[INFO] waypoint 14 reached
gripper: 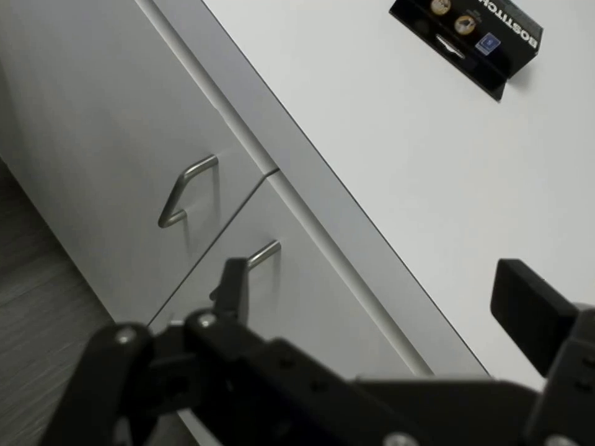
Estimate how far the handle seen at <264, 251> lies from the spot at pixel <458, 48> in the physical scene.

roughly 8.8 inches

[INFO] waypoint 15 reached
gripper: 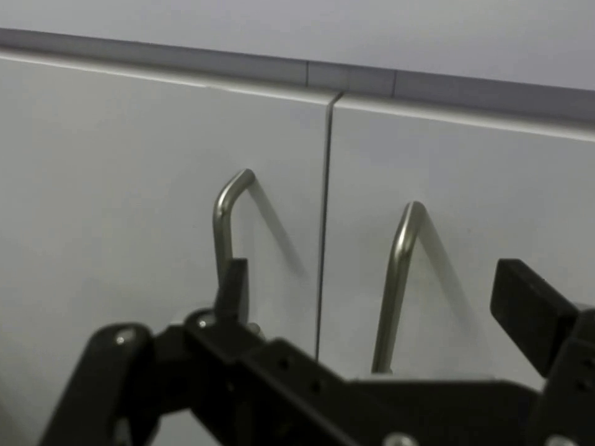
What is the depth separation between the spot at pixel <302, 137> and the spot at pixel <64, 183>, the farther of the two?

roughly 3.1 inches

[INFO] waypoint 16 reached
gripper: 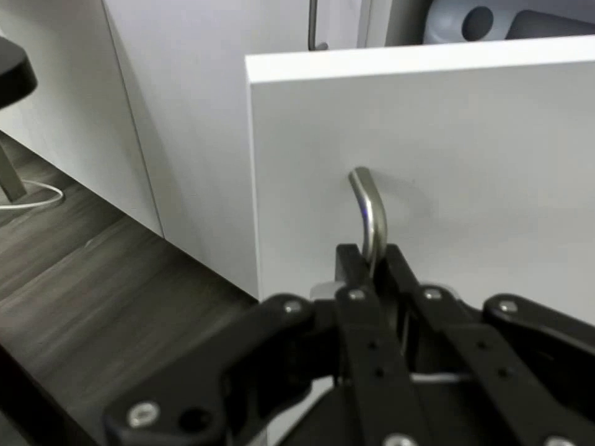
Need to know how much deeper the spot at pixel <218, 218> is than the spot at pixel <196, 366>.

roughly 30.8 inches

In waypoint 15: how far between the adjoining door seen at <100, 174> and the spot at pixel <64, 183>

roughly 1.4 inches

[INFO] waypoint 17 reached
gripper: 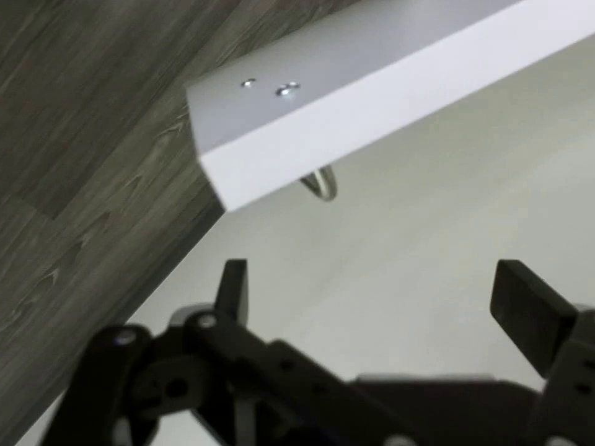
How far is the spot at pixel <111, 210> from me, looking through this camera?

roughly 41.8 inches

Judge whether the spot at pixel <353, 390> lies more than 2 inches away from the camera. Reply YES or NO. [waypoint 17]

YES

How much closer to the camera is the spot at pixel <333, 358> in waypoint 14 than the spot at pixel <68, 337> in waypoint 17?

30.9 inches

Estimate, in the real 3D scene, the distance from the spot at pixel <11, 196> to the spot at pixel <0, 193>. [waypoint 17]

roughly 0.8 inches

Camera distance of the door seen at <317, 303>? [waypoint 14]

roughly 13.7 inches

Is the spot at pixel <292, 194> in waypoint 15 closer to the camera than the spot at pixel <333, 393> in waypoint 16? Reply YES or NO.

NO

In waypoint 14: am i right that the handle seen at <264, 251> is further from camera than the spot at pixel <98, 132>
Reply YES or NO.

NO

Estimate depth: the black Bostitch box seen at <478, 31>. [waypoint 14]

roughly 14.4 inches

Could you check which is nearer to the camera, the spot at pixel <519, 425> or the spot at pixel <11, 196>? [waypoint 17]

the spot at pixel <519, 425>

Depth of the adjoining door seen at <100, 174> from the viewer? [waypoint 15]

roughly 10.5 inches

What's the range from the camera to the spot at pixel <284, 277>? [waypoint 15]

roughly 10.1 inches

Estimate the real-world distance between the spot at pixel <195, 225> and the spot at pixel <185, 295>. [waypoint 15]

roughly 2.5 inches

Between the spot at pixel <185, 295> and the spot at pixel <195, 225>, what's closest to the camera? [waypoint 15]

the spot at pixel <195, 225>

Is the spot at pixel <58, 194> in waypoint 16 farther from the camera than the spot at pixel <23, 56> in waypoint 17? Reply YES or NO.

YES

